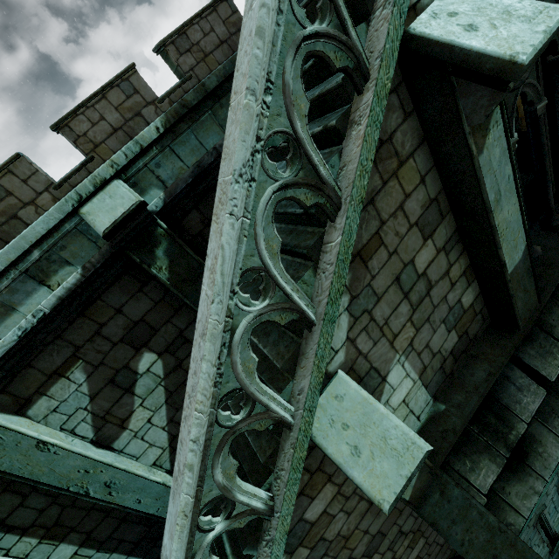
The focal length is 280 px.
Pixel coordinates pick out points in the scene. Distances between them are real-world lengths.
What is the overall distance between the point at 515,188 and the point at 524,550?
192 inches

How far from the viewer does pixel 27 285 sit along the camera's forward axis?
348 centimetres

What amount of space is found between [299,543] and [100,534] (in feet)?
12.4

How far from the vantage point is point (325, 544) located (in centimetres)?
385

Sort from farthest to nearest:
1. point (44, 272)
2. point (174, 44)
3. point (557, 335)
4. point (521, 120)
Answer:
point (521, 120) → point (174, 44) → point (557, 335) → point (44, 272)

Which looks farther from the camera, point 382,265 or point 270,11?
point 382,265

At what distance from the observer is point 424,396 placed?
4.25 m

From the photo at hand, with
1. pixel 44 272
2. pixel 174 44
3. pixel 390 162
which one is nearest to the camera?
pixel 390 162

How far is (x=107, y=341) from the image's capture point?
14.0ft

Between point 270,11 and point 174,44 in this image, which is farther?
point 174,44

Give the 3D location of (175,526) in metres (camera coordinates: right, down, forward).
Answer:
(-0.89, 2.10, 2.38)

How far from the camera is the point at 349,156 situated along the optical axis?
253cm

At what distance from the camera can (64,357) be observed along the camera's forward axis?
13.3 feet

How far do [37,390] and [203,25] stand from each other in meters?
8.64

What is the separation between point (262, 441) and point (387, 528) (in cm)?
333

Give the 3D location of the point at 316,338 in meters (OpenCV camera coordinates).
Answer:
(0.36, 0.57, 2.70)

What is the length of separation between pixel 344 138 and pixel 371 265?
1.31 metres

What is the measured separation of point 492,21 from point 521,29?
0.74ft

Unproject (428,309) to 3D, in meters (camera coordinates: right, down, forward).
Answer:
(2.03, 0.41, 3.82)

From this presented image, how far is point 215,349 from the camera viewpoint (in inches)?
84.1

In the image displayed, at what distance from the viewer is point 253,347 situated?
3.68 meters

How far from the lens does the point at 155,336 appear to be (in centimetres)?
459

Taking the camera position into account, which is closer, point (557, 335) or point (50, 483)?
point (50, 483)
